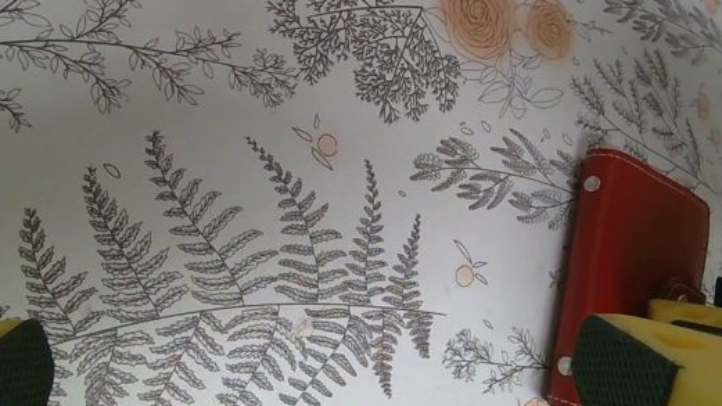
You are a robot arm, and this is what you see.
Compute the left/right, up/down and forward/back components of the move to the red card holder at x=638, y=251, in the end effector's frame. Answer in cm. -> right: 13.7 cm, down: 6.3 cm and forward: 11.0 cm
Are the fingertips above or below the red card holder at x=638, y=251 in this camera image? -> below
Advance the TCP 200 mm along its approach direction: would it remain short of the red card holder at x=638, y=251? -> no
